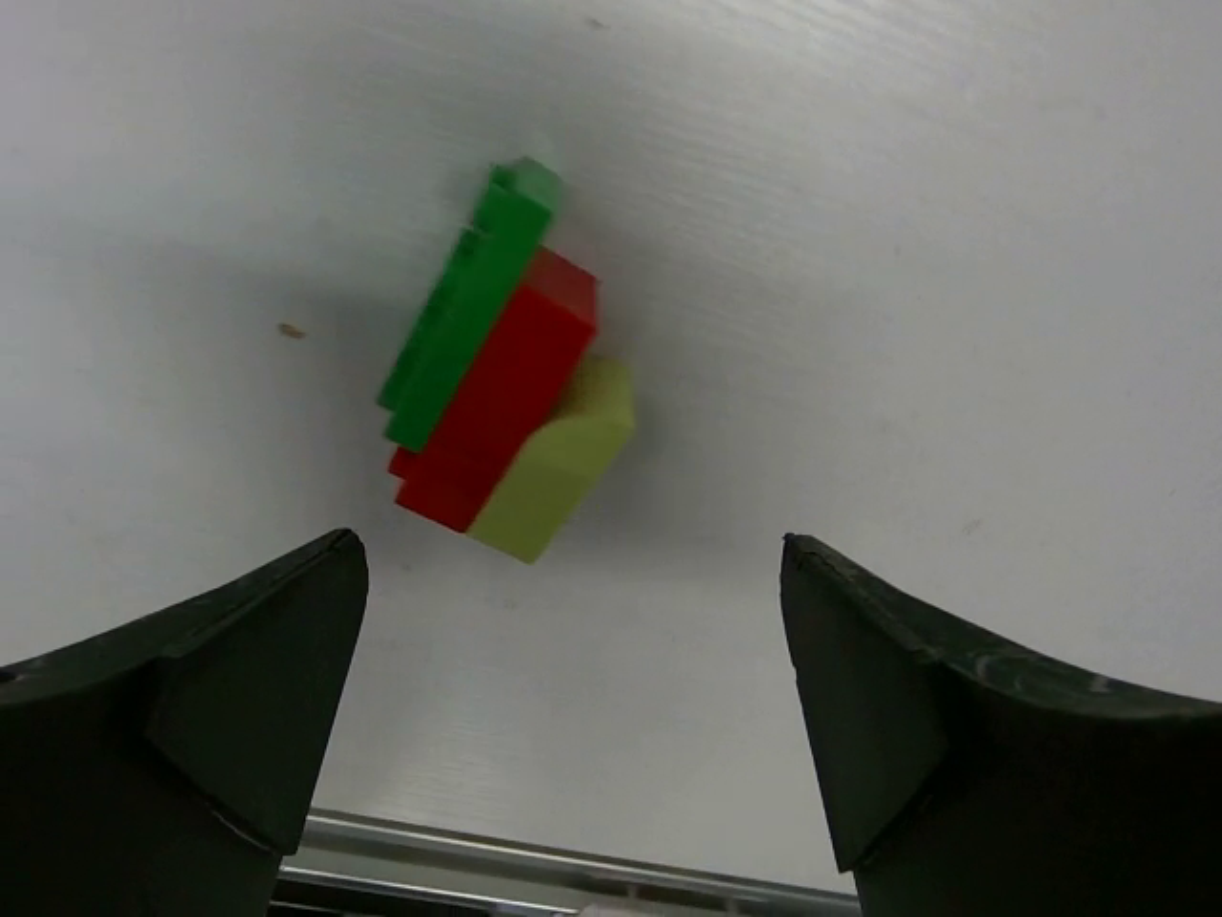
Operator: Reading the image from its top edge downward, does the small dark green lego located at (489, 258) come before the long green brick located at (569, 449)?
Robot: yes
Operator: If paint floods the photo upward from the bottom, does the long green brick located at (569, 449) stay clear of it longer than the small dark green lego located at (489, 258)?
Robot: no
